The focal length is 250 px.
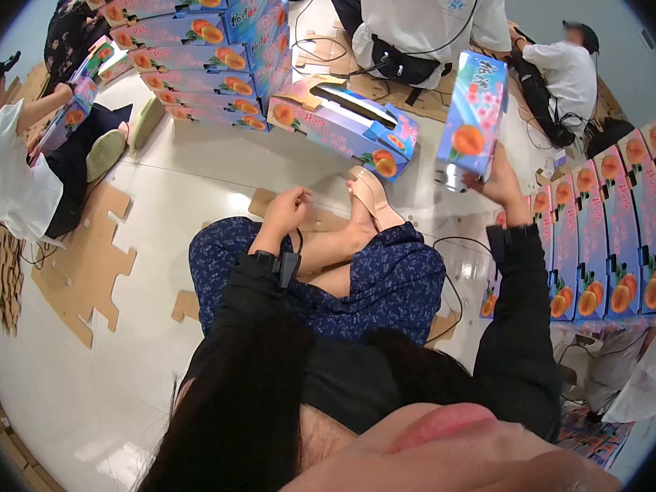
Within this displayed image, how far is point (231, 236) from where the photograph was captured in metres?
0.470

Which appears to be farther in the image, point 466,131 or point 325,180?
point 325,180

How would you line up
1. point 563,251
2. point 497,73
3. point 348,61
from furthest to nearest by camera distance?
point 348,61
point 563,251
point 497,73

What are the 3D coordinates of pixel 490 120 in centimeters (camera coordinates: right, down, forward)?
(27.8, -21.3, 32.1)

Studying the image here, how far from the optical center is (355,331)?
0.507 m

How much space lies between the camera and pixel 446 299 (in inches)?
27.93

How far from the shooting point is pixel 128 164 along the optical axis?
0.673m

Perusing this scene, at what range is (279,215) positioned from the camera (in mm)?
485

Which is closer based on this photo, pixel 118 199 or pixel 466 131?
pixel 466 131

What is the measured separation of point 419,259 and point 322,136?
0.397m

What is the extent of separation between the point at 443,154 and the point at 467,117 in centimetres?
8.6

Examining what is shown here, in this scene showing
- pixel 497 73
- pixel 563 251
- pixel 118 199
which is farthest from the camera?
pixel 118 199

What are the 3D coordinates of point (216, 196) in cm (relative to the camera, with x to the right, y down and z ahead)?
(-33.5, -14.7, 69.7)

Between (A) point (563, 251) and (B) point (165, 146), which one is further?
(B) point (165, 146)

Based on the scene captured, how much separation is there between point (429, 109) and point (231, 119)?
725mm

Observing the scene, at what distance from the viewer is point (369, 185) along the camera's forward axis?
0.666 m

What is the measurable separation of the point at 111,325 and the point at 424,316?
3.084 ft

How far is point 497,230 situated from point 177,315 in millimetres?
812

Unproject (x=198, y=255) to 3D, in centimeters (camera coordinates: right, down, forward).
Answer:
(-25.3, 1.9, 44.6)

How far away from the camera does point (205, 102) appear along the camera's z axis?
597 millimetres

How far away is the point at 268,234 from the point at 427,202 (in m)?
0.535

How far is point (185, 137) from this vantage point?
709mm

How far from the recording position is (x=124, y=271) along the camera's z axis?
2.005 feet
